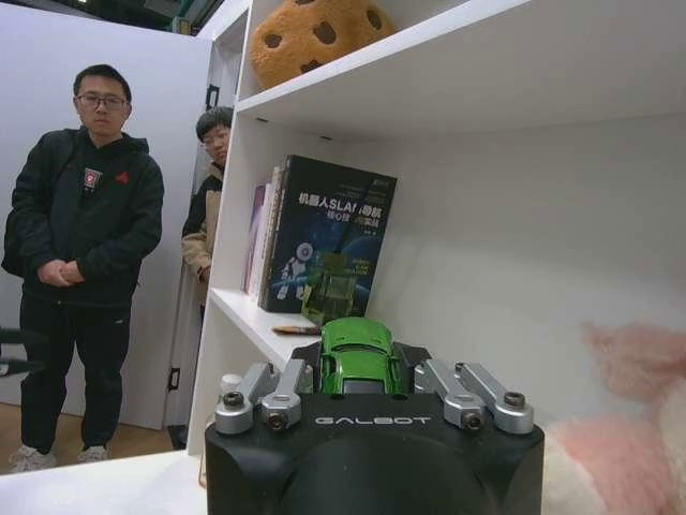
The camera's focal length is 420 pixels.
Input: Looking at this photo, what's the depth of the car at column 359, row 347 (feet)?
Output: about 0.7 feet
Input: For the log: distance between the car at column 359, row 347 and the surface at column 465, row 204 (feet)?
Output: about 1.4 feet
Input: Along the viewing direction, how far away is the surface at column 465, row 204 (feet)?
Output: about 1.9 feet
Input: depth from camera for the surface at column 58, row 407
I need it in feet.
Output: about 5.7 feet
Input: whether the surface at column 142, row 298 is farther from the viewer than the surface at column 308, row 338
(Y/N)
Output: Y
